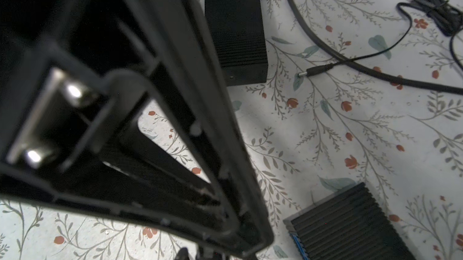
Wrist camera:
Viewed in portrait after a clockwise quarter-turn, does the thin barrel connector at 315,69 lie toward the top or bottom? Bottom.
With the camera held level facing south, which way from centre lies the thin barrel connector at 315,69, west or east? West.
